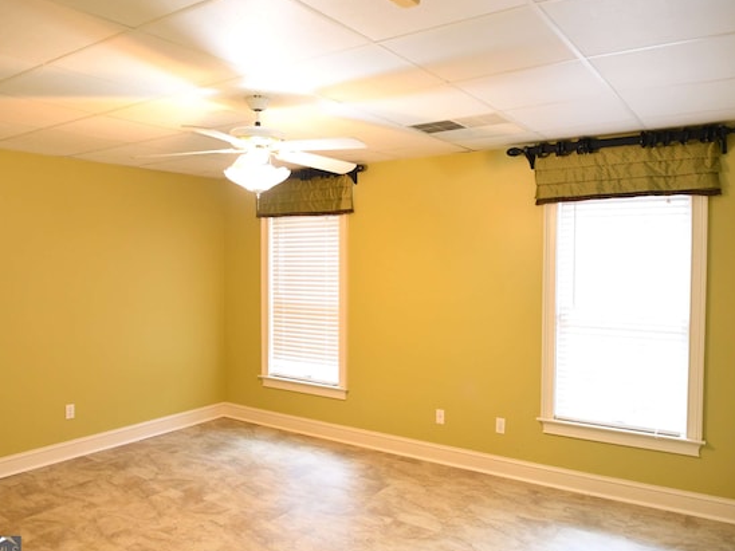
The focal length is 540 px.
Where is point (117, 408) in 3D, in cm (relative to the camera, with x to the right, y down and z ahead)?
(-226, 120, 485)

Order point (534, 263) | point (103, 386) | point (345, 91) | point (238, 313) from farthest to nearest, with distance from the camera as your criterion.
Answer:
1. point (238, 313)
2. point (103, 386)
3. point (534, 263)
4. point (345, 91)

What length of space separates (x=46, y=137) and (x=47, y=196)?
2.56ft

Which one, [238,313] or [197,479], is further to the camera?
[238,313]

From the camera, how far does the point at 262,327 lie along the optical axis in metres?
5.53

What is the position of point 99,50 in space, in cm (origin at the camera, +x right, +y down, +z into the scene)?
(-110, -92, 220)

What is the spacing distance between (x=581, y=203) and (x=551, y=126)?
66cm

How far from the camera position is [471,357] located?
169 inches

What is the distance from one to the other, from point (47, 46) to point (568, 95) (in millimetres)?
2421

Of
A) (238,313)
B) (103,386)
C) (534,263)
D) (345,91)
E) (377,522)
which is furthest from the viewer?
(238,313)

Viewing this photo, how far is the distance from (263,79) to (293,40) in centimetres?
50

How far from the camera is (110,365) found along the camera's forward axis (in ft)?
15.8

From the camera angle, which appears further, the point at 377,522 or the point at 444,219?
the point at 444,219

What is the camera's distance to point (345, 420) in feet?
16.3

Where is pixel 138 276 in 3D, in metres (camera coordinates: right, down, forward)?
(-2.14, 0.01, 5.00)

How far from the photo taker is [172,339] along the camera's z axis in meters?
5.30

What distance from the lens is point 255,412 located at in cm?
556

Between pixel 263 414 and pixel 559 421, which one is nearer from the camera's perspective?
pixel 559 421

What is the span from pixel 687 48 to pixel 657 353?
6.95 ft

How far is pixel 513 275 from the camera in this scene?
4107mm

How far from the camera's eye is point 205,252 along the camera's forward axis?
5610 mm

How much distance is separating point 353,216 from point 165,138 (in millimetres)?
1760

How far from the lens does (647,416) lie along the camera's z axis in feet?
11.9
